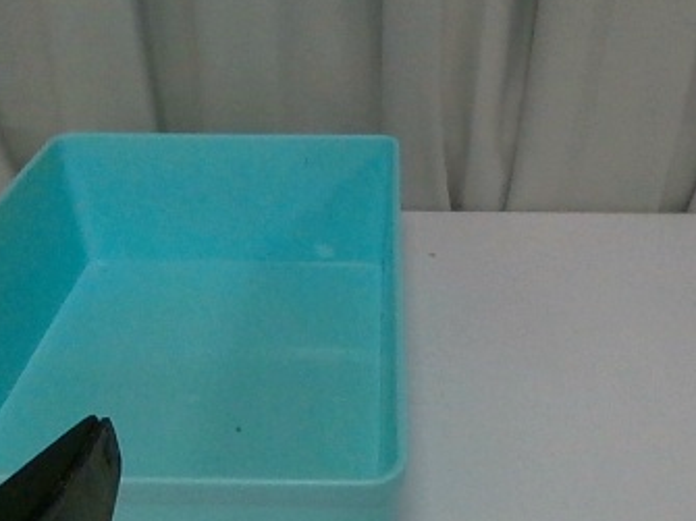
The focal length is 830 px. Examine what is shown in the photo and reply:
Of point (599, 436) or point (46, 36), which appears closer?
point (599, 436)

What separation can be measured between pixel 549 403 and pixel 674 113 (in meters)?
0.262

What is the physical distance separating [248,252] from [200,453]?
0.197m

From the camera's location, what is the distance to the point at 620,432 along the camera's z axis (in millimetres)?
463

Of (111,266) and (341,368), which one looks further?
(111,266)

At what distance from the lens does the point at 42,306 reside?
53.2 centimetres

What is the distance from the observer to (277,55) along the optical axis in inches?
23.53

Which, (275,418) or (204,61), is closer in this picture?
(275,418)

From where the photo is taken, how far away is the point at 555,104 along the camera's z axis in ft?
1.990

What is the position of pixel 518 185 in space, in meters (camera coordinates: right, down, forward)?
(0.133, -0.058, 0.645)

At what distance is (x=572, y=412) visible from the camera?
18.85 inches

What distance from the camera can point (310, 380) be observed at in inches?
19.32

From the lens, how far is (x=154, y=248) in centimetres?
61.0

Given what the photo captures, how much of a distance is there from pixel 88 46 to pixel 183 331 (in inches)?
8.49

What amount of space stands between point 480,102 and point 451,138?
0.036 metres

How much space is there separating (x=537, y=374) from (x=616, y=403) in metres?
0.050

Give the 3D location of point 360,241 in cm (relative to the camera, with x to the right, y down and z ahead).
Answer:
(0.9, -1.4, 59.7)

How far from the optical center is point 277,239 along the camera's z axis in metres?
0.600

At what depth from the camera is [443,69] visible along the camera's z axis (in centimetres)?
59.1

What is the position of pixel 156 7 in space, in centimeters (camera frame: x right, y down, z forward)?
(-13.5, -18.0, 58.8)

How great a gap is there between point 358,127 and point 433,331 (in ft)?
0.554
